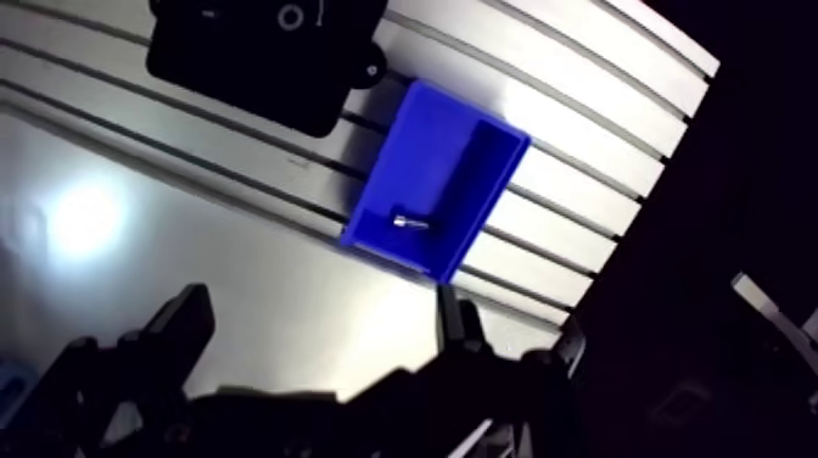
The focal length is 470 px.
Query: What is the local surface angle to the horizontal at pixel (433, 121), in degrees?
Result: 1 degree
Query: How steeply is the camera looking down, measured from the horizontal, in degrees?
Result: 65 degrees
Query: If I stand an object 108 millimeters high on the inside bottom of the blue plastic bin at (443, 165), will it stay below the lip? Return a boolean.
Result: False
